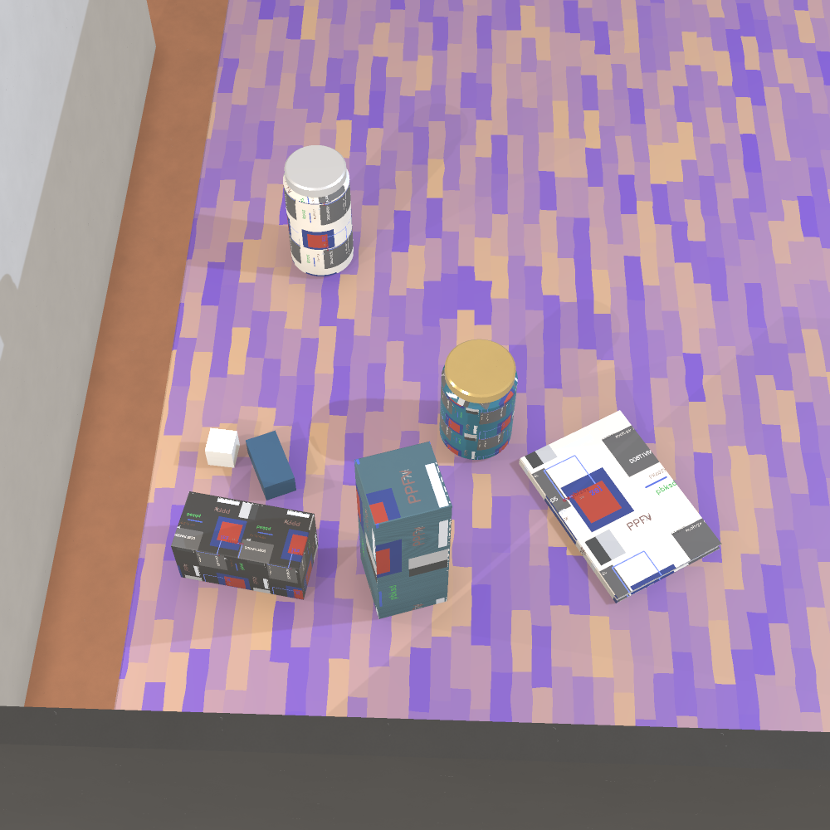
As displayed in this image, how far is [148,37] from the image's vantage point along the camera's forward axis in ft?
8.581

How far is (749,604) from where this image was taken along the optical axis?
53.51 inches

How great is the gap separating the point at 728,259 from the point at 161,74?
144.3 cm

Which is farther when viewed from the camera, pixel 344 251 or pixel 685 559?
pixel 344 251

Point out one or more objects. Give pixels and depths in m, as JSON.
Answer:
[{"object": "jar", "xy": [319, 210], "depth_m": 1.486}]

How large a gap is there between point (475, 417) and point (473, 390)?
37 millimetres

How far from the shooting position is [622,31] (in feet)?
5.987

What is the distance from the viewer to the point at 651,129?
1724mm

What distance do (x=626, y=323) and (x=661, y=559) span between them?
312 mm

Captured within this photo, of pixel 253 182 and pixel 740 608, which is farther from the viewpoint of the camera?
pixel 253 182

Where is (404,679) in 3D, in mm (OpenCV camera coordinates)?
(-10, 259, 1314)

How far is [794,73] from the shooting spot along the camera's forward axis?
5.845ft

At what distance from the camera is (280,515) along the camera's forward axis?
1334 mm

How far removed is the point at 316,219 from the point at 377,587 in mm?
444

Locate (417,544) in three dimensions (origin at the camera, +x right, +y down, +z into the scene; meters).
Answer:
(0.002, 0.120, 1.237)

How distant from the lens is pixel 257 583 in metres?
1.349

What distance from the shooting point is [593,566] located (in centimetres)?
137.2

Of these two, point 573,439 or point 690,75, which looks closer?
point 573,439
